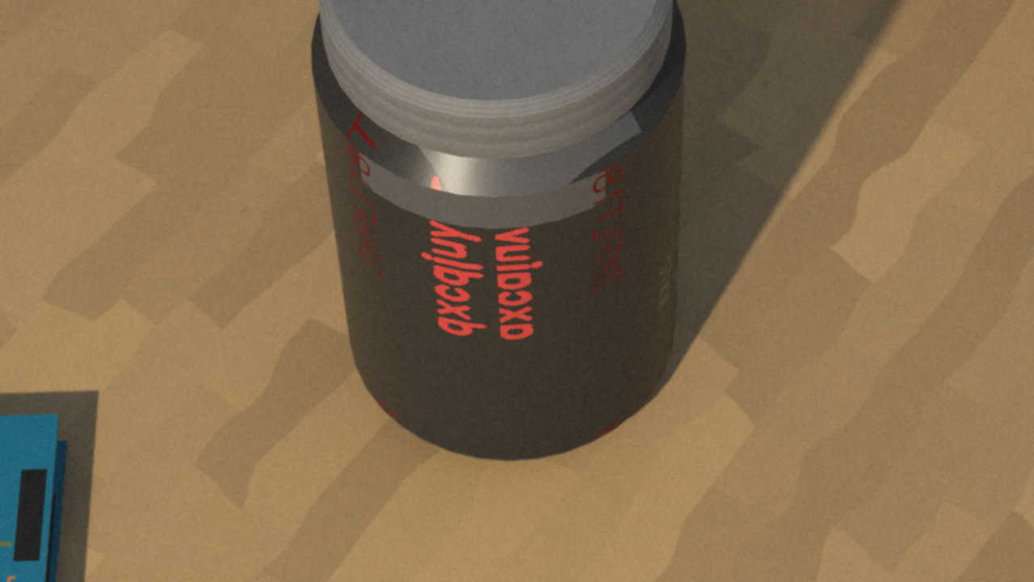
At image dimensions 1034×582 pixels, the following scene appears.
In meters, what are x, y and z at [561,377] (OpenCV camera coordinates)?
(0.008, 0.016, 0.507)

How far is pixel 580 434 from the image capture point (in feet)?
1.727

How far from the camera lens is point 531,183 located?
45.7 cm

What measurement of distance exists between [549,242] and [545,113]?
0.032m

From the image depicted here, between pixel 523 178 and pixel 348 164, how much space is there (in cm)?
3.3

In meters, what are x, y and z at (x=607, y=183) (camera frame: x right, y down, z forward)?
(0.015, -0.018, 0.464)

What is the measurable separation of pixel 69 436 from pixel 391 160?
116 millimetres

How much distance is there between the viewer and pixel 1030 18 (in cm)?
59.4

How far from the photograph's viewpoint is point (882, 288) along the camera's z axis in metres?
0.556

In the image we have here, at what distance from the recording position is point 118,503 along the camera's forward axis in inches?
20.99

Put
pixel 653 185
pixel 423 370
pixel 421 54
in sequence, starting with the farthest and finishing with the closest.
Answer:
pixel 423 370 > pixel 653 185 > pixel 421 54

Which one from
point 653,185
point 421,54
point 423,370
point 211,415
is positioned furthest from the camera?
point 211,415

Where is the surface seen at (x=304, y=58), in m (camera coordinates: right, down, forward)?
(-0.046, -0.050, 0.593)

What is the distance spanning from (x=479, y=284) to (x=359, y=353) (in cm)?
5.8

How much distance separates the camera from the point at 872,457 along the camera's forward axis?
0.534 m

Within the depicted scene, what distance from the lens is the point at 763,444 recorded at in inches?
21.13

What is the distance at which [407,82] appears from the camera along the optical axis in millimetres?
446

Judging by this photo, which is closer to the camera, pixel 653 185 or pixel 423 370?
pixel 653 185

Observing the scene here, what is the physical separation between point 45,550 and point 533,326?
0.103 m

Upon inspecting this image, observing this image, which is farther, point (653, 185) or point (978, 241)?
point (978, 241)

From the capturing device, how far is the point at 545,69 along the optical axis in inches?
17.59

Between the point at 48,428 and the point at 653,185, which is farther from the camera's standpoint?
the point at 48,428
